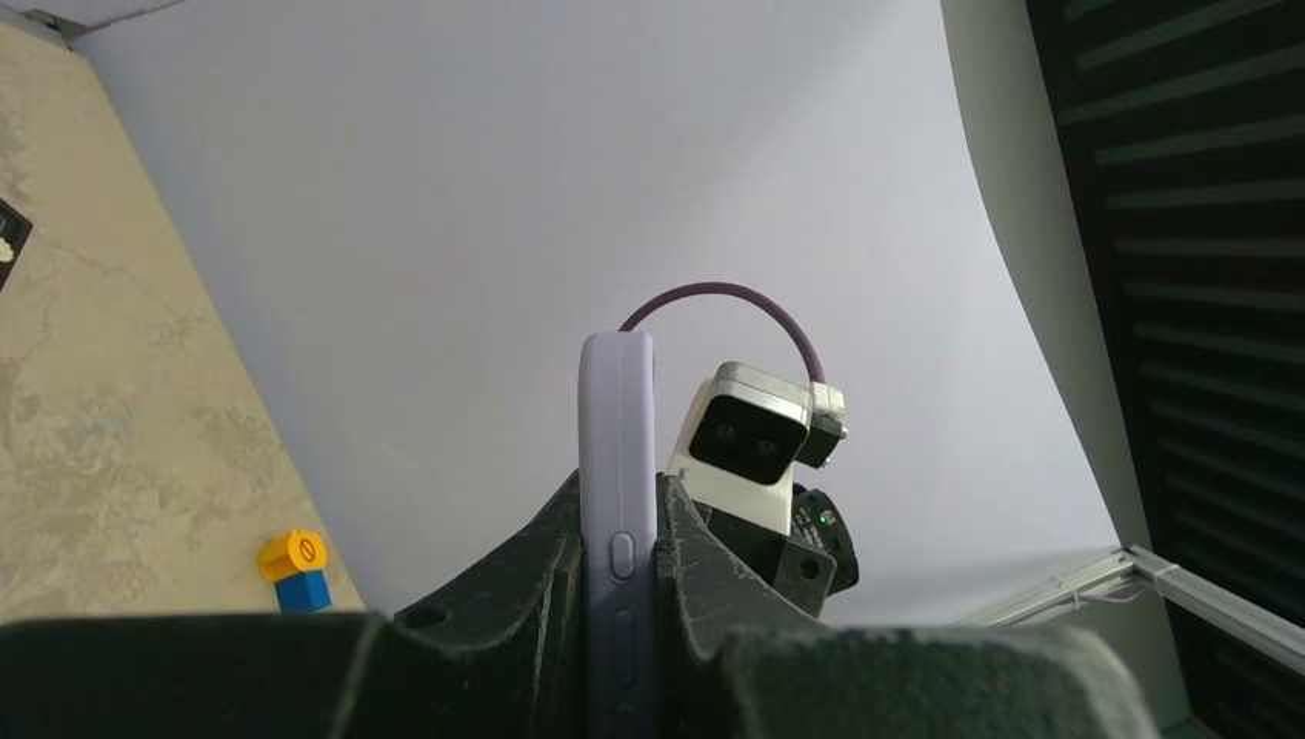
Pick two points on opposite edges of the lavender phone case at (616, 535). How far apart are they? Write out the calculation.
Real span ≈ 1.2 cm
Edge pixels: (582, 536), (656, 534)
Span in pixels = √((656 − 582)² + (536 − 534)²) = 74 px
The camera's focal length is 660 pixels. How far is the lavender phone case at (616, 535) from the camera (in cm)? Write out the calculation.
Distance from the camera = focal length × real span ÷ span in pixels = 660 × 1.2 ÷ 74 = 10.7 cm
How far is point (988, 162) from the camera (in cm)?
222.2
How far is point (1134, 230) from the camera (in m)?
2.136
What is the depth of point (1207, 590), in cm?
77.1
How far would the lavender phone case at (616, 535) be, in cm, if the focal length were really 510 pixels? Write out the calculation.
Distance from the camera = focal length × real span ÷ span in pixels = 510 × 1.2 ÷ 74 = 8.3 cm
